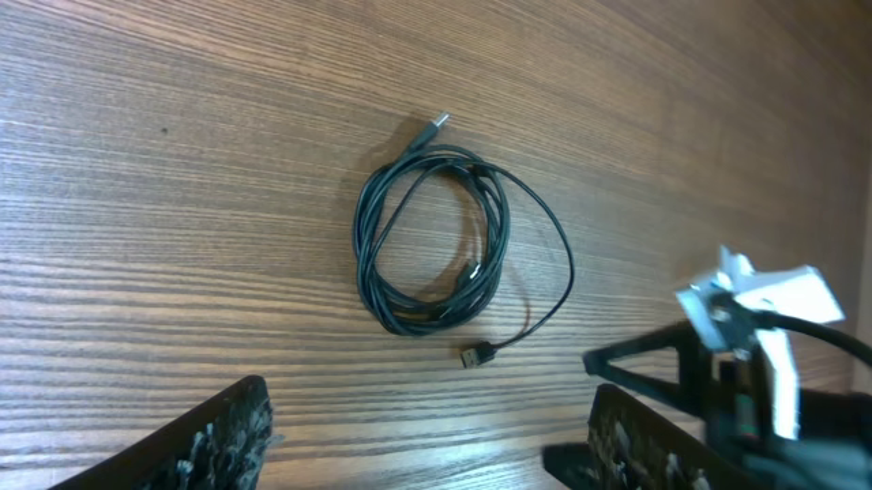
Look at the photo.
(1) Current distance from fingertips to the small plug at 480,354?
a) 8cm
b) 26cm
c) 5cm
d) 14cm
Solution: b
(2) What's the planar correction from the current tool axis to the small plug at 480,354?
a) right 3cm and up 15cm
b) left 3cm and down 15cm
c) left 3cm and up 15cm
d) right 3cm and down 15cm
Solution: d
